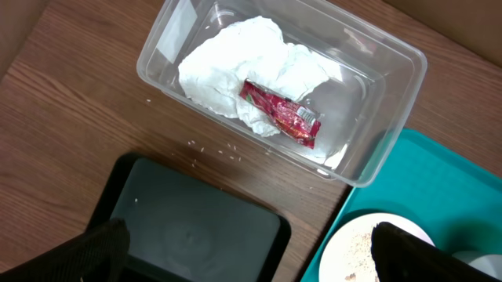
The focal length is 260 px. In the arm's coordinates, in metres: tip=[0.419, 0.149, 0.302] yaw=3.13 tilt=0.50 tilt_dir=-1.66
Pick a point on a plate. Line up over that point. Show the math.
Plate: pixel (333, 267)
Going straight down, the gripper lands at: (243, 171)
Error right in the picture ≈ 0.143 m
Error up in the picture ≈ -0.145 m
Picture right, in the arm's axes = (cos(yaw), sin(yaw)) = (cos(3.13), sin(3.13)) = (-1.000, 0.012)
Picture up, in the arm's axes = (-sin(yaw), cos(yaw)) = (-0.012, -1.000)
Move = error right × picture right + error up × picture up = 0.143 × (-1.000, 0.012) + (-0.145) × (-0.012, -1.000) = (-0.141, 0.147) m
New position = tip + move = (0.419, 0.149) + (-0.141, 0.147) = (0.278, 0.296) m
Distance to move = √((-0.141)² + 0.147²) = 0.204 m
Lined up to begin with (within 0.02 m)? 0.204 ≥ 0.02, so no
